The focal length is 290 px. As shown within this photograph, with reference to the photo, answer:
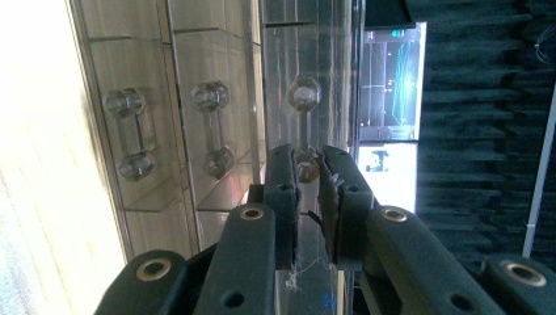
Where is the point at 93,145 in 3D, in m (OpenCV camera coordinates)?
(-0.075, -0.005, 0.116)

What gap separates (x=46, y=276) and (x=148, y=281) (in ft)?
0.244

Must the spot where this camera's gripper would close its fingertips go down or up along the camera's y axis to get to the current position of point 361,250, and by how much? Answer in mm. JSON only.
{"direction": "down", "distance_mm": 19}

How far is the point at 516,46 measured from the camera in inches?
63.45

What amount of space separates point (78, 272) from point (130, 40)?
0.300 feet

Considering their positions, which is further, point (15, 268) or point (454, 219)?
point (454, 219)

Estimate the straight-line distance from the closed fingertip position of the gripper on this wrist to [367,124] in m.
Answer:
1.592

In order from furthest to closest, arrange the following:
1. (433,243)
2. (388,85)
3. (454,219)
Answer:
1. (454,219)
2. (388,85)
3. (433,243)

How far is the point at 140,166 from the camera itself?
0.112 meters

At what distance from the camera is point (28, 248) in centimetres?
9.1

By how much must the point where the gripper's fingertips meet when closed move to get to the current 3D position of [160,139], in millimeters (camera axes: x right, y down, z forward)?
(-56, -14, 2)

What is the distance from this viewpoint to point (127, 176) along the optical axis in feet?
0.358

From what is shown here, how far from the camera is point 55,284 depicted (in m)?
0.101

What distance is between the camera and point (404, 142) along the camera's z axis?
164.3 centimetres

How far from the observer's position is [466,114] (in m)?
1.702

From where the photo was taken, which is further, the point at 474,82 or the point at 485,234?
the point at 485,234

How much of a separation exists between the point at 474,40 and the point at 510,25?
20.4 centimetres

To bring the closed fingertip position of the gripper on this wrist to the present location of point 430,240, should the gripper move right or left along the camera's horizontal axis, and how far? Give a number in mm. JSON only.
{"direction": "right", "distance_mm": 24}

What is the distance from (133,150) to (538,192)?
238.7cm

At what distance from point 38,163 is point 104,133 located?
0.026m

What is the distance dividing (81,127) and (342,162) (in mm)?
100

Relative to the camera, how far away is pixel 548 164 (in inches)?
68.18

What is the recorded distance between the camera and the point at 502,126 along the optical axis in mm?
1716

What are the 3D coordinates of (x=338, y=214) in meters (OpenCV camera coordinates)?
(0.017, 0.016, 0.078)

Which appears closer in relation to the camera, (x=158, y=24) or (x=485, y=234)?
(x=158, y=24)

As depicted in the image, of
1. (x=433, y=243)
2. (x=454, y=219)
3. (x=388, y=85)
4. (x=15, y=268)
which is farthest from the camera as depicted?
(x=454, y=219)

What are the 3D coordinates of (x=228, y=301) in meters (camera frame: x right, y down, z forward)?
(-0.008, 0.024, 0.048)
